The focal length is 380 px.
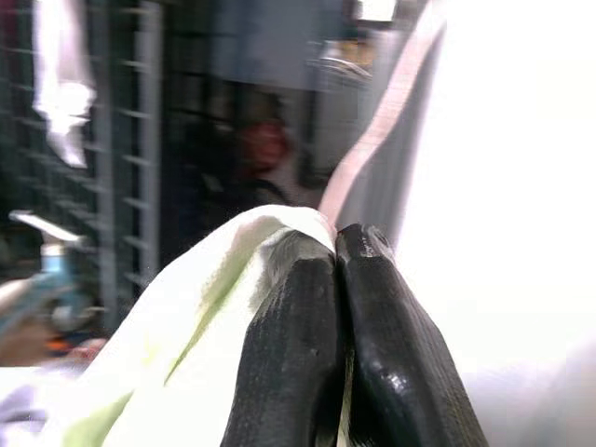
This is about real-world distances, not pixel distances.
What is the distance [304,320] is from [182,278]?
0.154 feet

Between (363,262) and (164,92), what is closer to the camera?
(363,262)

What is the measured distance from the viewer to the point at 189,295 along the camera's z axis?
3.68 inches

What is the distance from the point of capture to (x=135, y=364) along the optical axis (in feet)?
0.322

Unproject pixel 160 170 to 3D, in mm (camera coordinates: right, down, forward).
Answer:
(-371, -124, 1035)

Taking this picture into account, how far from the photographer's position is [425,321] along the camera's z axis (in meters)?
0.062

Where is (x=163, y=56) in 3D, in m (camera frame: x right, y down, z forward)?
(-0.336, -0.403, 0.957)

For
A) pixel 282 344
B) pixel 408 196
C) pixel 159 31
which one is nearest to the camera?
pixel 282 344

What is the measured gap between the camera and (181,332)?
0.305ft

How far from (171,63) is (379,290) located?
3.503ft

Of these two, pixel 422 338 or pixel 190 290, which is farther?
pixel 190 290

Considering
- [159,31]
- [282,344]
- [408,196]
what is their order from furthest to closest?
[159,31] → [408,196] → [282,344]

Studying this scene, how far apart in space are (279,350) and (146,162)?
109.4 cm

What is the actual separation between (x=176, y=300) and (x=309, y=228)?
40 mm

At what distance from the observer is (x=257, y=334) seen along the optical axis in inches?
2.44

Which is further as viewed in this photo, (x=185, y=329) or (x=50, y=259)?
(x=50, y=259)

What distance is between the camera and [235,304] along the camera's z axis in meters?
0.094

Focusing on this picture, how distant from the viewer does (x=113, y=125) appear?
104.5 cm

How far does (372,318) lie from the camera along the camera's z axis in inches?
2.42

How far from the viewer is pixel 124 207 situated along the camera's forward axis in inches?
44.78

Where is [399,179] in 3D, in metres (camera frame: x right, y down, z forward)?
(0.177, -0.064, 0.654)

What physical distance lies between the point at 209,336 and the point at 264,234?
0.028 meters
